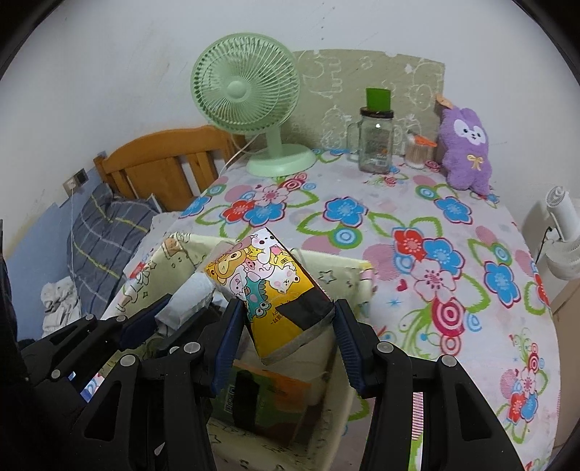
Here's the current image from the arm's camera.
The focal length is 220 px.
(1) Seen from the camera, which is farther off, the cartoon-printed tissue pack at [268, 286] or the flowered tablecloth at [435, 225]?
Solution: The flowered tablecloth
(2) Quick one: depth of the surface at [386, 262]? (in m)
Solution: 0.275 m
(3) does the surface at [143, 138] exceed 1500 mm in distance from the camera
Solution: No
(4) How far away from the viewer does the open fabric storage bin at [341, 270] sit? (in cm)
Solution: 16.5 cm
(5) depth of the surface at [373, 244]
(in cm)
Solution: 30.0 cm
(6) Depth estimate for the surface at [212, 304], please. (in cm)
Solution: 14.4 cm
